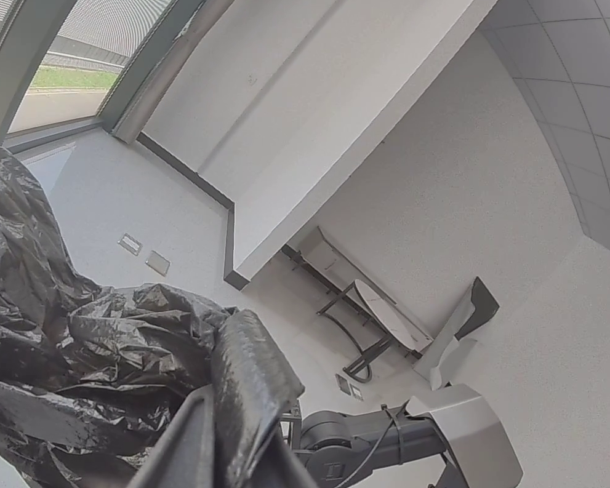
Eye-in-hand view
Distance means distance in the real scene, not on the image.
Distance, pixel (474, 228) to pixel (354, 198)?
roughly 4.7 feet
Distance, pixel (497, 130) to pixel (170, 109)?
roughly 10.1 feet
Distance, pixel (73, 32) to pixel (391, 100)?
roughly 5.2 feet
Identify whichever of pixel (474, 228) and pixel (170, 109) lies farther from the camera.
pixel (474, 228)
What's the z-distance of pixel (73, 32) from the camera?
roughly 3.3 feet
